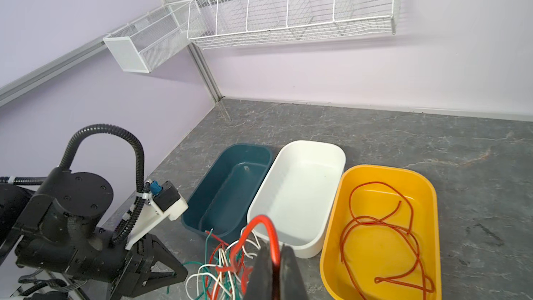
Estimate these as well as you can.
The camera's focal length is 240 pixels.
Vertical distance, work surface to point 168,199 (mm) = 229
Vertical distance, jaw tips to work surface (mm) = 382
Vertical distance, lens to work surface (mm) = 474
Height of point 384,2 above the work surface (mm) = 269
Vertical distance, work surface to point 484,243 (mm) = 0
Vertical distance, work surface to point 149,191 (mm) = 253
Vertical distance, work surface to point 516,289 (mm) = 0
